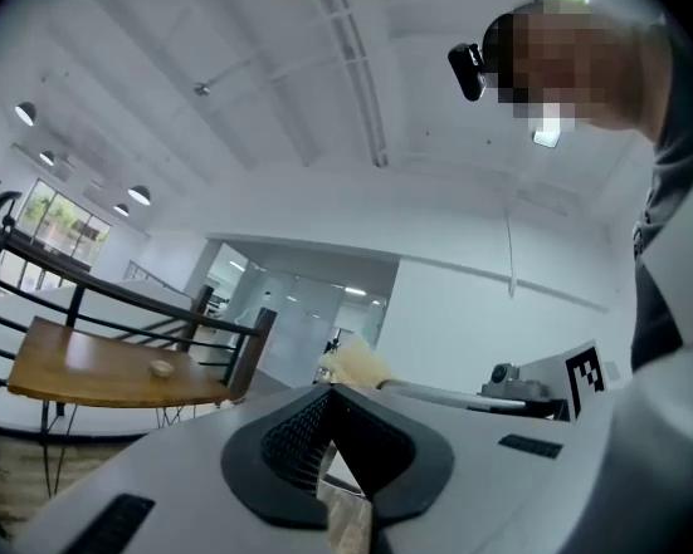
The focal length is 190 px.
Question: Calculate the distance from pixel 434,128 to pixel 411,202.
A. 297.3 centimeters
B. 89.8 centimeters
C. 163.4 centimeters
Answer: B

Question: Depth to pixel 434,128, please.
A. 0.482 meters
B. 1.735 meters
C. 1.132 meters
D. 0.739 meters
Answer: B

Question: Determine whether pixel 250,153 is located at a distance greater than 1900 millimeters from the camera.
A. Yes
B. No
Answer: A

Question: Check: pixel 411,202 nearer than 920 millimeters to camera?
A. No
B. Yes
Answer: A

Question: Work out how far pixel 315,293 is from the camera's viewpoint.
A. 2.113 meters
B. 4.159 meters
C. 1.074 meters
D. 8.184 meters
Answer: B

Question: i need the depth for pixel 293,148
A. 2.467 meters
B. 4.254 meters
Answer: A

